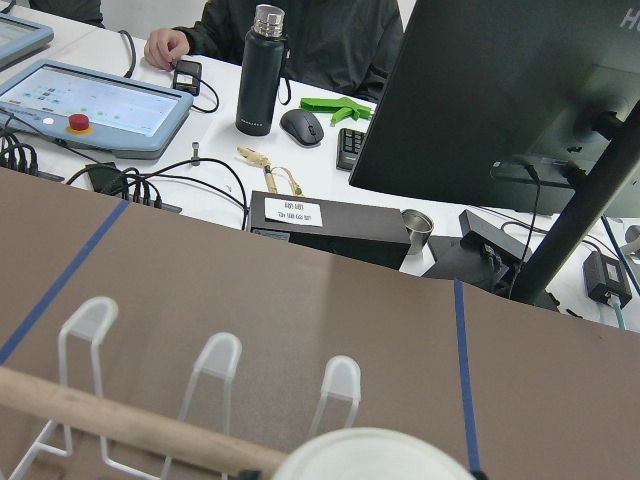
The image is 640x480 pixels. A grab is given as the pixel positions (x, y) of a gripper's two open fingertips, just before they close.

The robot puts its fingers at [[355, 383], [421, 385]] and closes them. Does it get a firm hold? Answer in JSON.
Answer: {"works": false, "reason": "finger_hits_object"}

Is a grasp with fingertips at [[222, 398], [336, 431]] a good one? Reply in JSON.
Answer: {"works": false, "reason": "finger_hits_object"}

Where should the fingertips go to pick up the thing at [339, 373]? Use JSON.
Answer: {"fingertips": [[298, 394], [366, 409]]}

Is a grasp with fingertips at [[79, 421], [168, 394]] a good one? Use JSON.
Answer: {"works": false, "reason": "misses"}

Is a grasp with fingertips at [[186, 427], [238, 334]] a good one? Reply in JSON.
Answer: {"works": true}

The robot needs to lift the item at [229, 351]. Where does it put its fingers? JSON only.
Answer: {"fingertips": [[188, 365], [250, 392]]}

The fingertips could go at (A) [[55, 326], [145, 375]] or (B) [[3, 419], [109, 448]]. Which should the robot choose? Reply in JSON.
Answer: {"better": "A", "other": "misses"}

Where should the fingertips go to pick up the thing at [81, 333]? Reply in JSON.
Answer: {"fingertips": [[62, 339], [134, 359]]}

